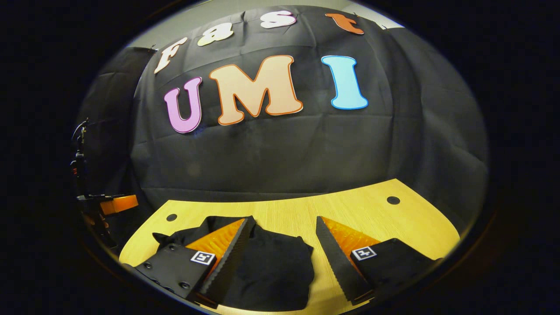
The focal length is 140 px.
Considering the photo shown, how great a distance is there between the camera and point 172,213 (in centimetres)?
47.4

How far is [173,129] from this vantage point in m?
0.58

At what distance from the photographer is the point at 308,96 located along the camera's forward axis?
1.572ft

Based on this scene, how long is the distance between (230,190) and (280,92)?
540mm

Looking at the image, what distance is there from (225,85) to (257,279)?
72.4 centimetres

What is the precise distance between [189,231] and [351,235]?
1.516ft

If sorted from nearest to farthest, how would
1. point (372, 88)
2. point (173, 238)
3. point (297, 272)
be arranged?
point (297, 272) → point (173, 238) → point (372, 88)

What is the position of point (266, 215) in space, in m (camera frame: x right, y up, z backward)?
(-0.033, -0.158, -0.435)

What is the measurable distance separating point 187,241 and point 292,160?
509 millimetres

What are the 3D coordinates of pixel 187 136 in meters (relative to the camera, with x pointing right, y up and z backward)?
(-0.436, 0.194, -0.592)

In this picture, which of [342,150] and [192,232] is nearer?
[192,232]

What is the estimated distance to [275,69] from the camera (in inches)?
17.27

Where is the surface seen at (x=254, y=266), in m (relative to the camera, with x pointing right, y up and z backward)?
(-0.046, -0.224, -0.235)

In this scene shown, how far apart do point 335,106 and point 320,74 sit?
16.5 cm

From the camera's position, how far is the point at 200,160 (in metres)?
0.63

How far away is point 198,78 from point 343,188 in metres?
0.89

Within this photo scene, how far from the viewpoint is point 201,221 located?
1.396 feet

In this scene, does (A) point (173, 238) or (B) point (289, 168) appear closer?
(A) point (173, 238)

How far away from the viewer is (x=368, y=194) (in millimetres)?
438

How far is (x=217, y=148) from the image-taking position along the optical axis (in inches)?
23.66

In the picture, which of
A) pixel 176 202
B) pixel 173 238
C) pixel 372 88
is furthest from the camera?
pixel 176 202

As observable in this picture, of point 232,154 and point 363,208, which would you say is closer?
point 363,208

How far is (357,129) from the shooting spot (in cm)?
48.8
